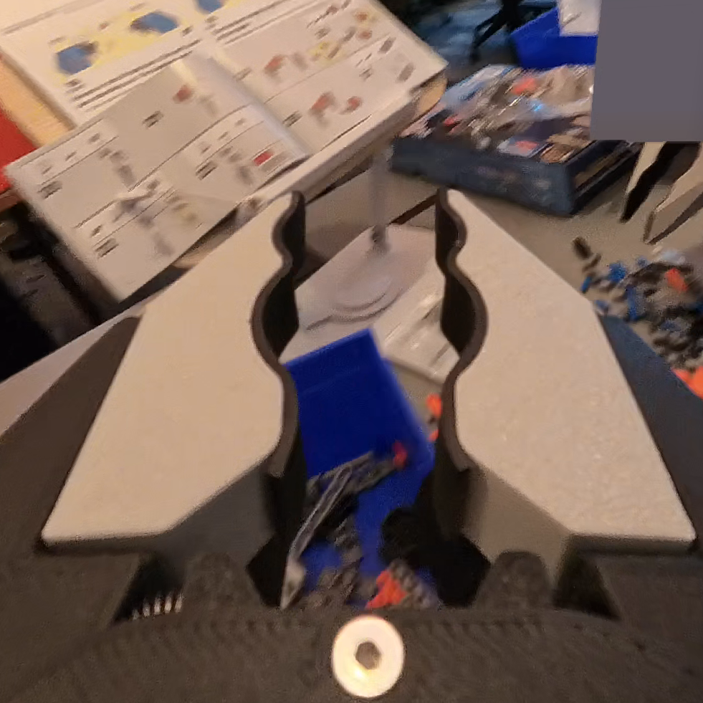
- Tell me the distance from the viewpoint to point (491, 415).
A. 16.2 cm
B. 7.8 cm
- B
- How far does point (263, 281) lie from the point of view of this shot?
A. 21.0 cm
B. 43.9 cm
C. 4.8 cm
D. 10.1 cm
- D
- Work out how far point (459, 100) is from the camera's viewpoint.
A. 20.0 cm
B. 37.4 cm
C. 70.0 cm
- C
- Estimate the real-world distance between point (197, 99) and point (41, 134).
A. 29.1 cm
B. 18.1 cm
C. 47.0 cm
D. 11.2 cm
- D
- Tell me the distance between the camera and point (41, 134).
A. 40.3 cm
B. 22.4 cm
- A
